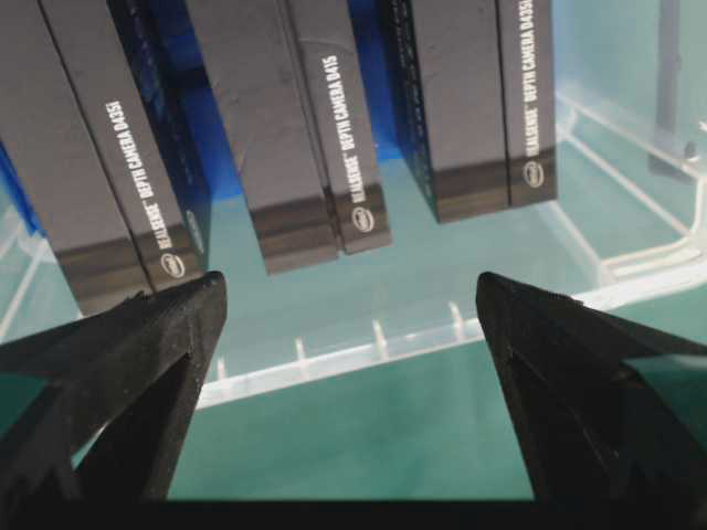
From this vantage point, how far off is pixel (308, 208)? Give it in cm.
28.4 cm
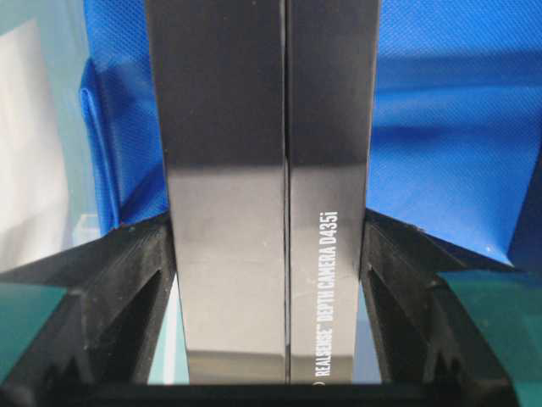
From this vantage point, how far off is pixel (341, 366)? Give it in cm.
16.9 cm
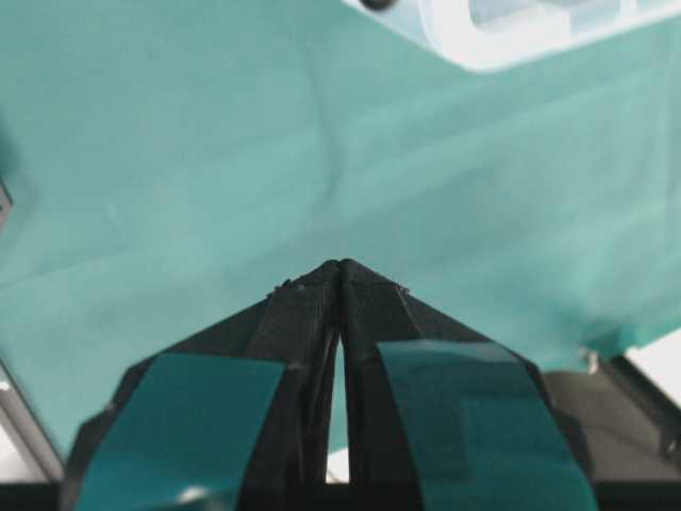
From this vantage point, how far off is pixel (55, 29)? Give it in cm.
35.8 cm
